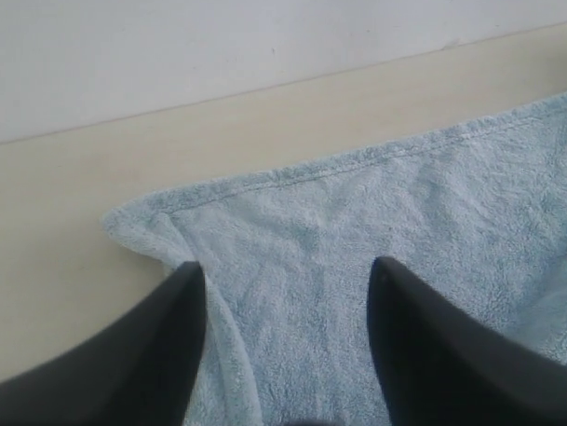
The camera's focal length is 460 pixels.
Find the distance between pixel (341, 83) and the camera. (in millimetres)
approx. 550 millimetres
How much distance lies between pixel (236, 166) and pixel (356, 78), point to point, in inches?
approx. 7.8 inches
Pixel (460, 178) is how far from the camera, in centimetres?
approx. 43.3 centimetres
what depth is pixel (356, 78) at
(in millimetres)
approx. 553 millimetres
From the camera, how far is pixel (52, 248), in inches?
approx. 16.8 inches
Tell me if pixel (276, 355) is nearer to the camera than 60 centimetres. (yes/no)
yes
